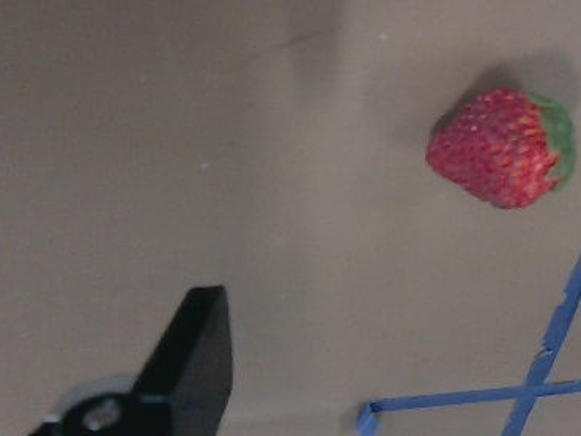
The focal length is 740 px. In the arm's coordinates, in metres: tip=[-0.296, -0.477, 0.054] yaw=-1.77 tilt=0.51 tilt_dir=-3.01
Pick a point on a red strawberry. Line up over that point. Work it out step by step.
Red strawberry: at (506, 148)
Spot straight below the gripper: (400, 129)
Offset right in the image: about 0.022 m
Offset up in the image: about 0.011 m (measured in the arm's xy plane; from this camera angle, the point appears below the landing spot)
Image right, in the arm's axes = (cos(yaw), sin(yaw)) = (cos(-1.77), sin(-1.77)) = (-0.198, -0.980)
Image up, in the arm's axes = (-sin(yaw), cos(yaw)) = (0.980, -0.198)
Move = offset right * image right + offset up * image up = 0.022 * (-0.198, -0.980) + 0.011 * (0.980, -0.198) = (0.006, -0.024) m
Goal = tip + move = (-0.296, -0.477) + (0.006, -0.024) = (-0.290, -0.501) m
Distance to move = sqrt(0.006^2 + (-0.024)^2) = 0.025 m
Lined up before moving (within 0.02 m)? 0.025 >= 0.02, so no
